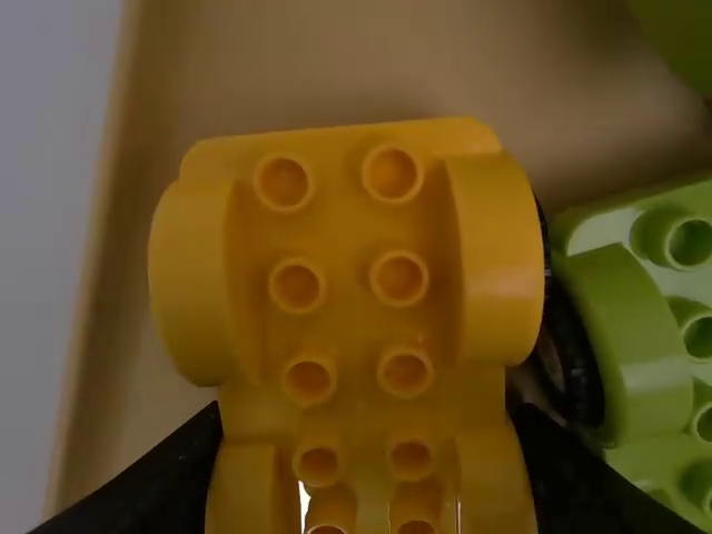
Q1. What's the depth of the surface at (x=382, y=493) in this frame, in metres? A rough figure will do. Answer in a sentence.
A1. Seen from the camera, the surface at (x=382, y=493) lies at a depth of 0.08 metres.

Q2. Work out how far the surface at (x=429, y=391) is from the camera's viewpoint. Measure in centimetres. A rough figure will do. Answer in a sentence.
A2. The distance between the lens and the surface at (x=429, y=391) is 8 centimetres.

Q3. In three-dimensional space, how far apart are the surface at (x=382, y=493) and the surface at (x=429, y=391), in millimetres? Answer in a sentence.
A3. A straight line from the surface at (x=382, y=493) to the surface at (x=429, y=391) would be 22 millimetres long.

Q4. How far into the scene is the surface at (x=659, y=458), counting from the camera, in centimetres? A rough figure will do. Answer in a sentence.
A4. Looking through the camera, the surface at (x=659, y=458) is about 8 centimetres away.

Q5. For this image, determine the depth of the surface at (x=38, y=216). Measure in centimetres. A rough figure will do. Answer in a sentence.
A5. In this image, the depth of the surface at (x=38, y=216) is roughly 9 centimetres.

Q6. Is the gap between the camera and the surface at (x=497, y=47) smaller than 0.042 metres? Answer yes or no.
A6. no

